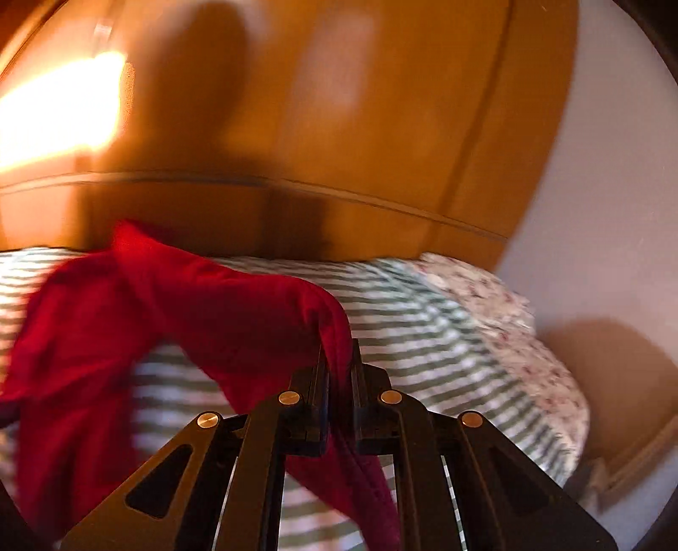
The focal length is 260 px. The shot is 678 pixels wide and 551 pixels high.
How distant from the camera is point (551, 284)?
2.174 ft

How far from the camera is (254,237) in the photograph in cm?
49.6

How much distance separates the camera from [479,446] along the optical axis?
2.08 inches

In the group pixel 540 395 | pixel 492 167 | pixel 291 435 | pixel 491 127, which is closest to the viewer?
pixel 291 435

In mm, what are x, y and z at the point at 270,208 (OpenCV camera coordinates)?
(-129, -148, 474)

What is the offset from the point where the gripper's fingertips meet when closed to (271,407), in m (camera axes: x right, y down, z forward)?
(-0.021, 0.000, -0.058)

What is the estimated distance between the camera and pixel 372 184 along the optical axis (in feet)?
1.68

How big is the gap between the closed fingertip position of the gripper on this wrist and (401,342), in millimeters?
307

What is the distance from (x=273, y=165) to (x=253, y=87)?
152 millimetres

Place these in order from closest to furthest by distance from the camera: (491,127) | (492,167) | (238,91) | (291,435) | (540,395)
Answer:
1. (291,435)
2. (238,91)
3. (540,395)
4. (491,127)
5. (492,167)

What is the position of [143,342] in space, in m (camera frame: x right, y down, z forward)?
(-0.219, 0.063, 0.230)

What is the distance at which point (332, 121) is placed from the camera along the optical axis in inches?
16.04

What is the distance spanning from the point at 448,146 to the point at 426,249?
278 mm

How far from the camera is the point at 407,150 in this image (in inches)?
19.13

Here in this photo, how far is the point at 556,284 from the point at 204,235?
998 mm

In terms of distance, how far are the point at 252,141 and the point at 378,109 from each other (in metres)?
0.24

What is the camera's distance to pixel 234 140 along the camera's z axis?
0.37m

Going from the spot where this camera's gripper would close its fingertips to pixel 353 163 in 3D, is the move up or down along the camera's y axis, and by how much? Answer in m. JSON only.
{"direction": "up", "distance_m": 0.275}

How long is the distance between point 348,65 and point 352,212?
11.98 inches

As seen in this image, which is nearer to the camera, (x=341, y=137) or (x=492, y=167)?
(x=341, y=137)

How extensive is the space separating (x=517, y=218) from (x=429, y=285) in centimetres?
50.8

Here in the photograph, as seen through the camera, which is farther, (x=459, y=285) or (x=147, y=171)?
(x=459, y=285)

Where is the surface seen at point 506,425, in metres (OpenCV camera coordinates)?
(0.260, 0.215, 0.304)

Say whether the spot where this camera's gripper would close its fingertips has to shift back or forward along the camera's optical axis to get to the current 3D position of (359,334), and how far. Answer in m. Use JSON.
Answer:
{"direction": "forward", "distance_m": 0.269}

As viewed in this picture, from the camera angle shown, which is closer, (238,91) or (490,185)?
(238,91)

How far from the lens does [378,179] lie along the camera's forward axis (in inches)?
20.04

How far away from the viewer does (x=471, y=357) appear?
41.0cm
